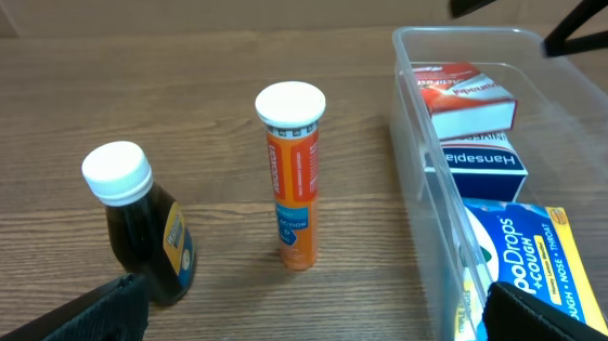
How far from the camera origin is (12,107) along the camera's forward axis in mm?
421

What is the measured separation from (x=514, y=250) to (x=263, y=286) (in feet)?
0.55

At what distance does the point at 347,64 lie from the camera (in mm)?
481

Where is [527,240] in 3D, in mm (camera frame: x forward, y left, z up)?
(221, -145, -46)

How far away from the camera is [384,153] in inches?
13.64

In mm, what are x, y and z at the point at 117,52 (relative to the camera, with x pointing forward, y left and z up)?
(521, 272, 173)

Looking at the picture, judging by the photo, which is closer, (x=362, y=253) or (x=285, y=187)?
(x=285, y=187)

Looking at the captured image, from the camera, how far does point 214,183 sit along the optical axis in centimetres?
32.2

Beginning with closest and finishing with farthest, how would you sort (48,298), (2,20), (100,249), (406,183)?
(48,298), (100,249), (406,183), (2,20)

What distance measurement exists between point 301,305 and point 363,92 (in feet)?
0.91

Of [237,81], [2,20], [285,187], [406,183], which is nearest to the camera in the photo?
[285,187]

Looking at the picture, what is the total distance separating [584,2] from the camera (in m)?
0.23

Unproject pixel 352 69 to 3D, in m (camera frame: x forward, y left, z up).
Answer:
(0.471, -0.066, 0.136)

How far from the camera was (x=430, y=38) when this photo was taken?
0.32 m

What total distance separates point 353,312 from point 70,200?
25.8cm

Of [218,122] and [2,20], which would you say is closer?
[218,122]

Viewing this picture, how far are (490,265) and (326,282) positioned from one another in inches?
4.21

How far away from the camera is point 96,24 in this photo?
55.5 centimetres

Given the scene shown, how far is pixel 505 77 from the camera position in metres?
0.34

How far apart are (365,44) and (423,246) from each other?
36.0 cm

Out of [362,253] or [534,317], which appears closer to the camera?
[534,317]

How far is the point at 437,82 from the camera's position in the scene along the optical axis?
0.30 meters

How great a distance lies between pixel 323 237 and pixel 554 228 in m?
0.16
